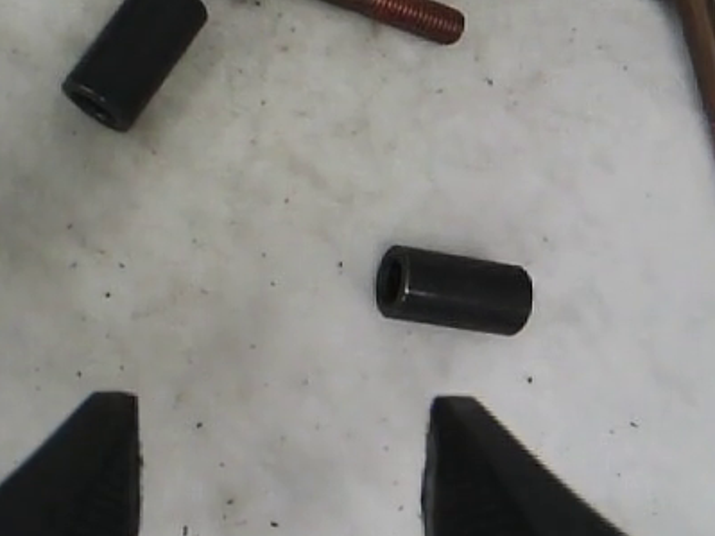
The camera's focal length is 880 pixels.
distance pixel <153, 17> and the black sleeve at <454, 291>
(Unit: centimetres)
9.2 centimetres

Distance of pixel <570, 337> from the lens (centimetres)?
23.8 centimetres

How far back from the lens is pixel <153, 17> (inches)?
7.4 inches

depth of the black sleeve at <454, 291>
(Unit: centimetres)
20.9 centimetres

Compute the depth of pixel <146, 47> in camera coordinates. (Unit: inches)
7.4 inches

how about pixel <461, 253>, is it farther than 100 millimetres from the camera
yes

